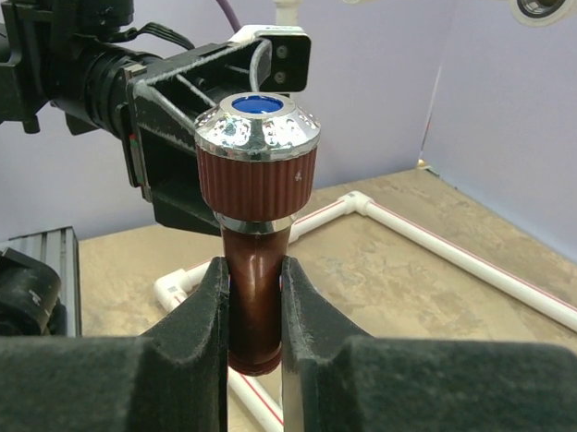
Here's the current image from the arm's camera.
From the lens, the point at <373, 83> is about 78 cm away.
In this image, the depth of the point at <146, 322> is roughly 50 cm.
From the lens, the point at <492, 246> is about 66 cm away.
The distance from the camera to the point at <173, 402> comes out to 5 cm.
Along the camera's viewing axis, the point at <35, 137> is 57 cm out.
